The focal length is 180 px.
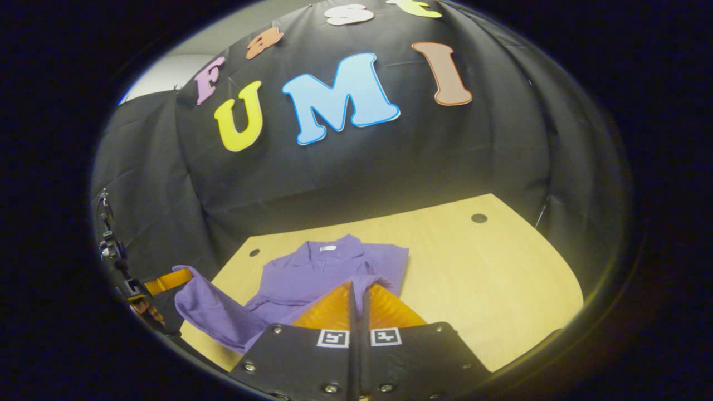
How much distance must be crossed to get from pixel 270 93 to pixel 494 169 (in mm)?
882

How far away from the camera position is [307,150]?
555 mm

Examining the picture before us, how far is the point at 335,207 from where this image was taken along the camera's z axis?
647 mm

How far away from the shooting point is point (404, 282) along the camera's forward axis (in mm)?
344

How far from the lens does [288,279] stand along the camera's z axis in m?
0.409

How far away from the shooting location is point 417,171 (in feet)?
1.820

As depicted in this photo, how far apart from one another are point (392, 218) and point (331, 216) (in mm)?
227

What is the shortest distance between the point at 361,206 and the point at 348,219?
7.8cm

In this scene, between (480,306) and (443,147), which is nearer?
(480,306)

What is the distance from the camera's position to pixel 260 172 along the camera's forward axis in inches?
24.60

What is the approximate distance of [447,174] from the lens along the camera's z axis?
0.552 meters

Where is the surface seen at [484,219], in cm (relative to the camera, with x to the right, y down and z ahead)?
(38.2, 4.9, 43.9)

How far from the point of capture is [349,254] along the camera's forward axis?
46.6cm

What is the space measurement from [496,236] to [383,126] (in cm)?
48.0

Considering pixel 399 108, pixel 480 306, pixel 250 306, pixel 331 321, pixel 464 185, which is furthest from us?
pixel 464 185

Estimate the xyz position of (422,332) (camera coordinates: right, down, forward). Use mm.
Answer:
(31, 70, 61)

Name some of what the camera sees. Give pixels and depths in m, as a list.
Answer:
- garment [323,268]: 0.435 m

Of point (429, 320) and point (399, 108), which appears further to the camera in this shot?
point (399, 108)
